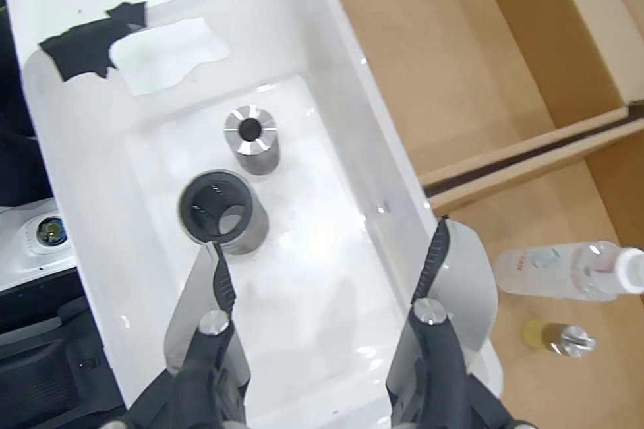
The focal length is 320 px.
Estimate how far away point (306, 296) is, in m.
0.269
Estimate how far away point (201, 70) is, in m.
0.241
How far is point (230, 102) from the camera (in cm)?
28.1
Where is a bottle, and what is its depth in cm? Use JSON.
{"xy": [592, 271], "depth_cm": 18.3}
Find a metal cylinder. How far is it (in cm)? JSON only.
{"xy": [249, 126], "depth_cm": 22.9}
